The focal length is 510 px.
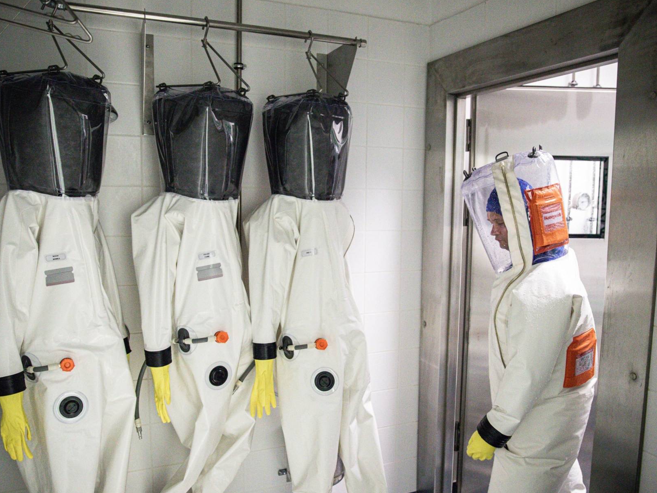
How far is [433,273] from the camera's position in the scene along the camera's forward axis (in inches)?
97.8

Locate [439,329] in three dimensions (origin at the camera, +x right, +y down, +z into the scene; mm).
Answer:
(543, 405, 2470)

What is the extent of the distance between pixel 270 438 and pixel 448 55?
196 cm

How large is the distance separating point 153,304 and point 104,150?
0.56 metres

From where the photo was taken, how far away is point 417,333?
2.62m

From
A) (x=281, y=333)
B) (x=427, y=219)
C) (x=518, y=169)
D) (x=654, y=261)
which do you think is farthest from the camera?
(x=427, y=219)

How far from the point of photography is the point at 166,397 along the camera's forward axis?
189 cm

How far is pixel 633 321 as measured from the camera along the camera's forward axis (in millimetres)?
1508

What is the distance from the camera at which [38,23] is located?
1930mm

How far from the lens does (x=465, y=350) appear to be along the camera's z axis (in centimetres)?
259

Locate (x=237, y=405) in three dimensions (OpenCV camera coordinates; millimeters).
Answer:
(-366, 644, 2062)

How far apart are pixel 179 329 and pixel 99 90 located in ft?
2.81

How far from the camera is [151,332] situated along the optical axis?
1806 mm

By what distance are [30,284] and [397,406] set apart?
5.79 ft

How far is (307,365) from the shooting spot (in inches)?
78.7

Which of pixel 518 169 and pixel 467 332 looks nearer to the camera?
pixel 518 169

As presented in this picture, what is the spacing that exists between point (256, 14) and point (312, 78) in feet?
1.13

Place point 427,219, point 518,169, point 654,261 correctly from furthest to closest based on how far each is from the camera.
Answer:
point 427,219 → point 518,169 → point 654,261

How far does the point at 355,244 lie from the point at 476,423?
115 cm

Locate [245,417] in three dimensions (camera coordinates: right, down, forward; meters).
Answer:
(-0.33, 0.69, 2.05)

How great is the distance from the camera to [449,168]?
7.94 feet

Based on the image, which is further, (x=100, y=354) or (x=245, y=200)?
(x=245, y=200)

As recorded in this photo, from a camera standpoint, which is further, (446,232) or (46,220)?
(446,232)
